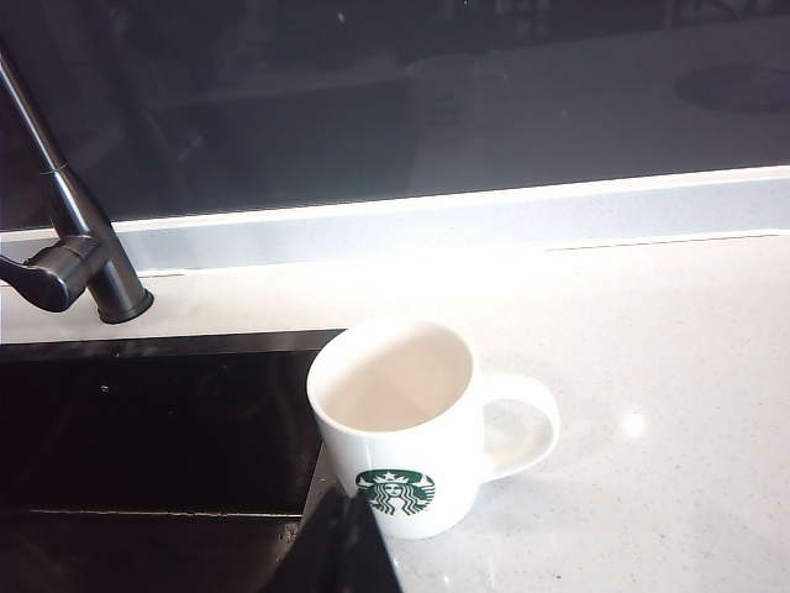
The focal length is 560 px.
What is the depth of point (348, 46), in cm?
43.9
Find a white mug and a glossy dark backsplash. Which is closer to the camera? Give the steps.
White mug: at (399, 394), depth ≈ 32.7 cm
Glossy dark backsplash: at (188, 108), depth ≈ 48.1 cm
Compare the depths: 32.7 < 48.1
Closer: white mug
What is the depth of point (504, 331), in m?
0.425
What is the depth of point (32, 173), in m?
0.448
